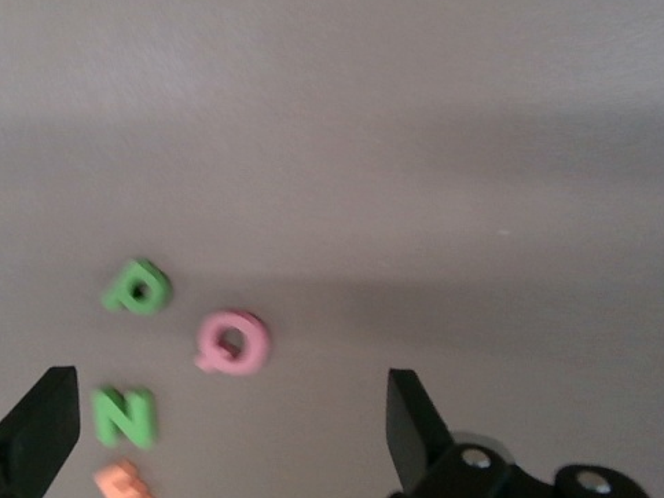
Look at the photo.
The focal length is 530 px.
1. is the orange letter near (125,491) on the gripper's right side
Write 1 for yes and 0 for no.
0
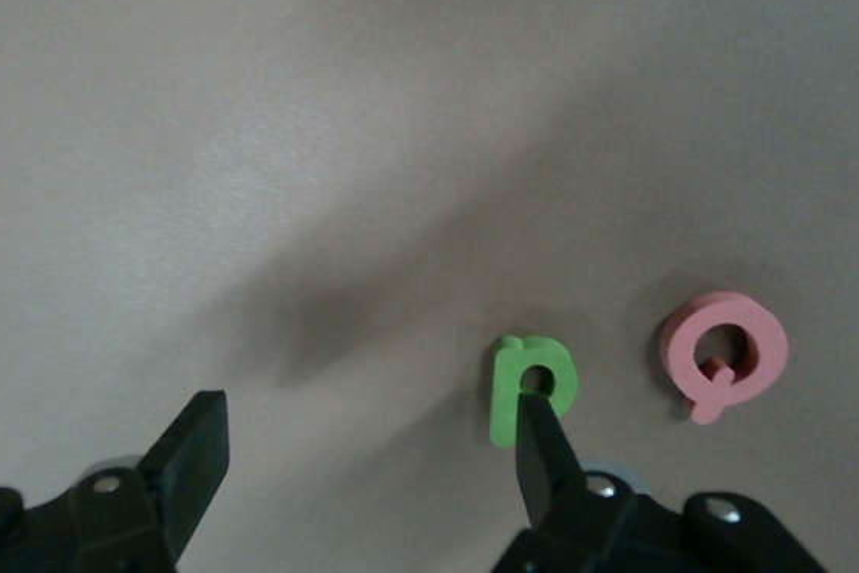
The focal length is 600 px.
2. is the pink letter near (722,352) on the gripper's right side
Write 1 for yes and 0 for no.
1
